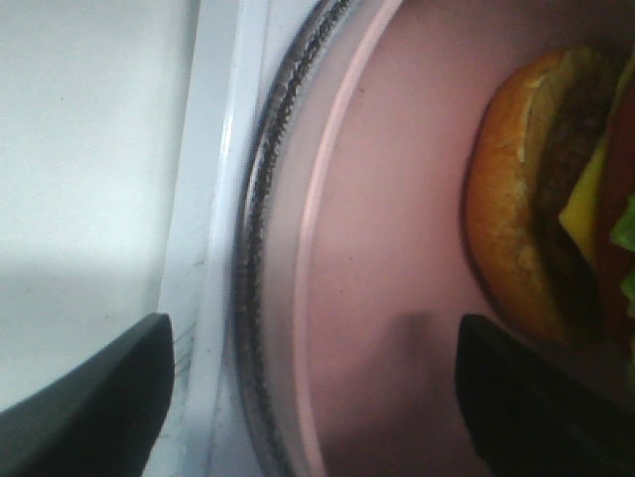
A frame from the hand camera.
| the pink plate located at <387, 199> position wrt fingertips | 0.022 metres right / 0.024 metres up / 0.042 metres forward. |
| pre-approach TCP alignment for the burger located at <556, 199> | 0.069 metres right / 0.026 metres up. |
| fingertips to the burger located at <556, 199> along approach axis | 0.034 metres. |
